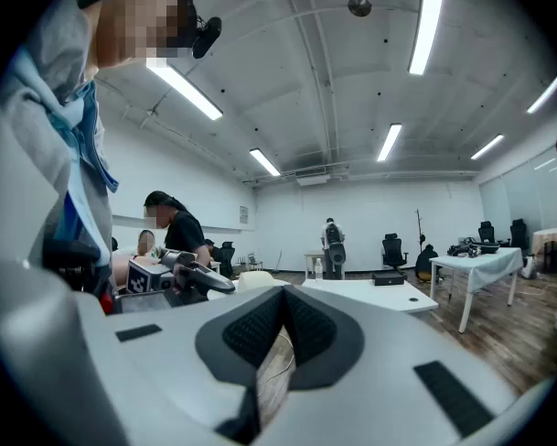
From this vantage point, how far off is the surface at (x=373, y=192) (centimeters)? 343.7 centimeters
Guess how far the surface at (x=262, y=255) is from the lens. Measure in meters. 4.561 meters
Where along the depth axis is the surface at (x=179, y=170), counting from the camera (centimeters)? 234.5 centimeters
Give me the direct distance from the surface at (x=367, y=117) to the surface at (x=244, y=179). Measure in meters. 3.555 meters
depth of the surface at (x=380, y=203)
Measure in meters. 3.337 meters
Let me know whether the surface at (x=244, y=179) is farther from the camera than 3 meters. yes
